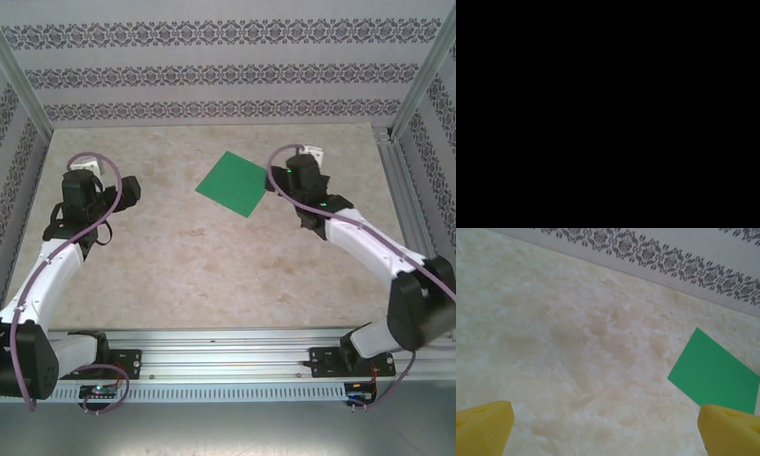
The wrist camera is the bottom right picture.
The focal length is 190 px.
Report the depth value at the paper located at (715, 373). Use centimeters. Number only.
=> 40.9
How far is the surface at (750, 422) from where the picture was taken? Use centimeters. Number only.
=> 7.1
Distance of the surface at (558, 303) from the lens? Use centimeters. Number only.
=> 37.8
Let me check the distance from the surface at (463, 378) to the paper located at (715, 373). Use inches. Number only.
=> 18.4
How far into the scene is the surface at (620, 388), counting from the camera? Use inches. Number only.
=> 12.7
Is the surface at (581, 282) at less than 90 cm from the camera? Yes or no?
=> yes
